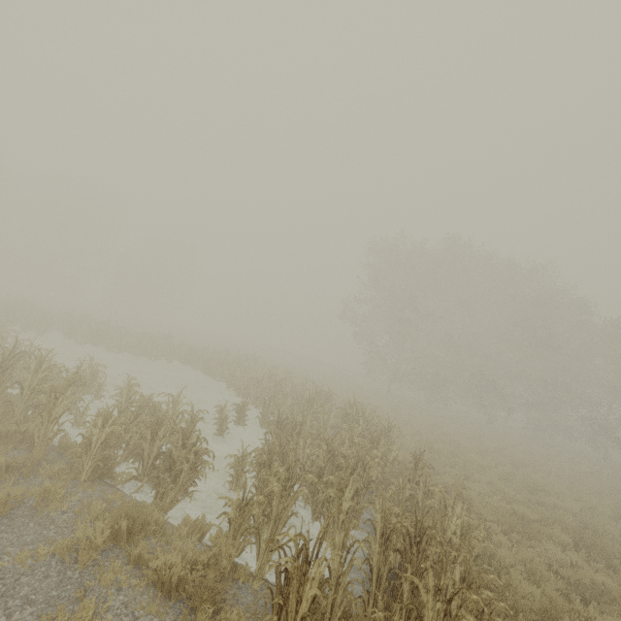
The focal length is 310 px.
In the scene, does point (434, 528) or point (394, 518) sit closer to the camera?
point (434, 528)

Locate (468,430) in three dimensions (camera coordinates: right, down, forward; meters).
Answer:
(12.24, 9.30, 24.11)

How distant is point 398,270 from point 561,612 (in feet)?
89.5

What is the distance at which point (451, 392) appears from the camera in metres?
28.1

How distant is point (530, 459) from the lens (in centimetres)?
1856

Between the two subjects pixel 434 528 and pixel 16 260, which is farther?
pixel 16 260

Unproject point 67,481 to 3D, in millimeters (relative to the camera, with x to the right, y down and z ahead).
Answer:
(-4464, 3146, 5703)

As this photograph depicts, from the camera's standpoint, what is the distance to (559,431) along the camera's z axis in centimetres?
2702

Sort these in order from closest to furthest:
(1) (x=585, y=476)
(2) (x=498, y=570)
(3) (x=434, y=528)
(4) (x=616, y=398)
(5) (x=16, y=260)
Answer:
(3) (x=434, y=528), (2) (x=498, y=570), (1) (x=585, y=476), (4) (x=616, y=398), (5) (x=16, y=260)

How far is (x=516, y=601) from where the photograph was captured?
574 cm

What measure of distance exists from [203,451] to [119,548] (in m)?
2.94

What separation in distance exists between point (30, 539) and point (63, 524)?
0.46m

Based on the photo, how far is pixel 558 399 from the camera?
25.7 meters

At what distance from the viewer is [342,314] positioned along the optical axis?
34.8 m

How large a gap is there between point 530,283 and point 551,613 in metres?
30.7

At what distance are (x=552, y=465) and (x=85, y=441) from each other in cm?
2371

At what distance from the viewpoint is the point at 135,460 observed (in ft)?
24.9

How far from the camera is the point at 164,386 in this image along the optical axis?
18062mm

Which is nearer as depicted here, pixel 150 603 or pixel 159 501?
pixel 150 603

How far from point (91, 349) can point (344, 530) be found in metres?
23.2

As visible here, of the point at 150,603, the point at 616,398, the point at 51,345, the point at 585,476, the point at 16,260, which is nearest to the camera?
the point at 150,603

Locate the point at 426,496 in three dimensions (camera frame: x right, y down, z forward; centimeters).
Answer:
(292, 467, 781)
